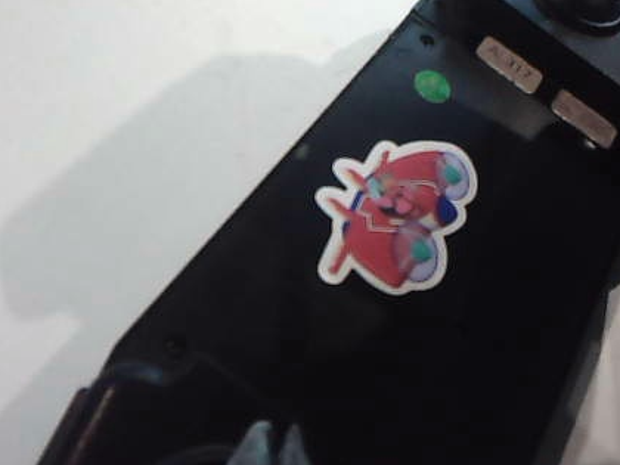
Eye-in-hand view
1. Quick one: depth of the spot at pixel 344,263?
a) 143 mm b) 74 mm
a) 143 mm
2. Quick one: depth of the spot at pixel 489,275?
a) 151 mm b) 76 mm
a) 151 mm
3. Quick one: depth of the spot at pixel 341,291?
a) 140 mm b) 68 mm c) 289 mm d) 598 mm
a) 140 mm
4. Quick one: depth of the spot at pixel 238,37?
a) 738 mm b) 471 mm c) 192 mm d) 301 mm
c) 192 mm
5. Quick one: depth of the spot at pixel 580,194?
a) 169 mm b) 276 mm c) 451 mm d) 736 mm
a) 169 mm
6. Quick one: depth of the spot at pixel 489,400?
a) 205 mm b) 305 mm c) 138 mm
c) 138 mm
